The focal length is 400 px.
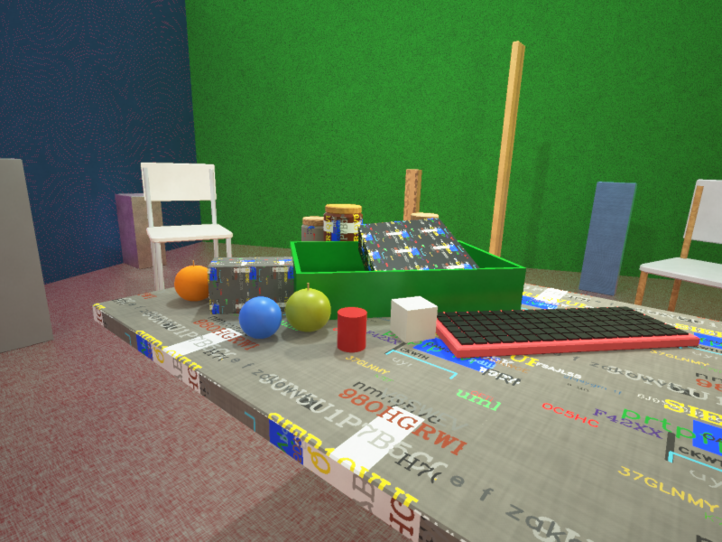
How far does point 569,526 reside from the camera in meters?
0.270

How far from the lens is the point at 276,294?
0.638m

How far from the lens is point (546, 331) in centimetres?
55.3

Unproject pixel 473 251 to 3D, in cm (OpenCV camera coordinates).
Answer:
(23.4, -4.0, 83.1)

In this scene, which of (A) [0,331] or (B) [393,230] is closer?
(B) [393,230]

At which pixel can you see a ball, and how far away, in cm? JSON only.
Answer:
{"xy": [260, 317], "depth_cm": 51.6}

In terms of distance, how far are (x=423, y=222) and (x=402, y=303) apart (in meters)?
0.297

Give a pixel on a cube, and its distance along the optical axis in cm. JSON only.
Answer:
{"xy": [413, 319], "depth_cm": 54.0}

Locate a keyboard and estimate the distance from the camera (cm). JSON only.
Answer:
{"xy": [555, 331], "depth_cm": 55.4}

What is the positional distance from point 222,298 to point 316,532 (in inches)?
27.32

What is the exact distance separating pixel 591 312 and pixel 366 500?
19.79 inches

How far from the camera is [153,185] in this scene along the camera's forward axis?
2.446 metres

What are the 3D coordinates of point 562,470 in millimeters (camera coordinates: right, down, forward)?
(162, 160, 320)

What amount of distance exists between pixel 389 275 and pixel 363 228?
0.634 feet

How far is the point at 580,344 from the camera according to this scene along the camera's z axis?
0.528 m

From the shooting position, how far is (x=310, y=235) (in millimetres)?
924

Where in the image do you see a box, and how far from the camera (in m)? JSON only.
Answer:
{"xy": [248, 282], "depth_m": 0.625}

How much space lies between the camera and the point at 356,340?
50.9cm

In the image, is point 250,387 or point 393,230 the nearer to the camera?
point 250,387

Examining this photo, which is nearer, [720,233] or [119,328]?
[119,328]

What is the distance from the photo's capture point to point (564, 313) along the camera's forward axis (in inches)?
24.76
